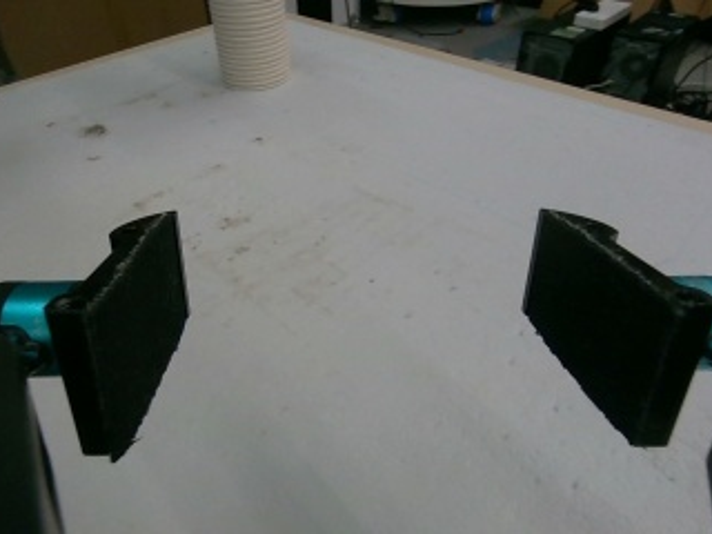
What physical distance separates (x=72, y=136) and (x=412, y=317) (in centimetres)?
35.1

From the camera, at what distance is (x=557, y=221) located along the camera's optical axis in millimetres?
104

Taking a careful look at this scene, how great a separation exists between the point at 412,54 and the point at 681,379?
53.2cm

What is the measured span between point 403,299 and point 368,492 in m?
0.106

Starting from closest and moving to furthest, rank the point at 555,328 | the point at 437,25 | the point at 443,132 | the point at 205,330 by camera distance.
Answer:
the point at 555,328
the point at 205,330
the point at 443,132
the point at 437,25

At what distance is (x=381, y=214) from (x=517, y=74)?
0.274m

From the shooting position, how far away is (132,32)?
59.52 inches

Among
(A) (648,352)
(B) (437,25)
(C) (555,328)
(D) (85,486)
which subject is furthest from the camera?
(B) (437,25)

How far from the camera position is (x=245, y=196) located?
1.104 feet

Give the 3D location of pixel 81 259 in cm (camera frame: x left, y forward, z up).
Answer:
(17.1, 28.8, 0.5)

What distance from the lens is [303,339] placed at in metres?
0.242

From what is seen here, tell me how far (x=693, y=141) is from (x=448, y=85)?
0.207 m

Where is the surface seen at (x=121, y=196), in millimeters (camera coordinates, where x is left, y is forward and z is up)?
(171, 339, 51)

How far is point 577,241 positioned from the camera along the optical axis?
97mm

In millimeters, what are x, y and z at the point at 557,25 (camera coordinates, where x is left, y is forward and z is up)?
(-604, 1503, 730)

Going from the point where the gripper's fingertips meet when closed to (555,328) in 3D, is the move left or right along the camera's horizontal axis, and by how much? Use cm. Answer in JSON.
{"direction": "right", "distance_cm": 4.2}

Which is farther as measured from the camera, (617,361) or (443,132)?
(443,132)

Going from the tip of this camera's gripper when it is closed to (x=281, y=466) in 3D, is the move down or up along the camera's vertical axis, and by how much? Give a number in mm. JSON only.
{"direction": "down", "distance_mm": 74}

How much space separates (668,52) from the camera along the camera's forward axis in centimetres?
149.5

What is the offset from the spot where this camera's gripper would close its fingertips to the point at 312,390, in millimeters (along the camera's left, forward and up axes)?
(20, 108, -50)

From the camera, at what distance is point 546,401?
0.218 metres

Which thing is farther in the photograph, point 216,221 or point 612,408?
point 216,221

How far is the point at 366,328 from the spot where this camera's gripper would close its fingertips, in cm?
13.8

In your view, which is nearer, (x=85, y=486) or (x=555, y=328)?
(x=555, y=328)

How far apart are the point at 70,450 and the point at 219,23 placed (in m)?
0.398

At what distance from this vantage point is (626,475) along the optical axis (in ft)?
0.639

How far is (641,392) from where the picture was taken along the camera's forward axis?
3.18 inches
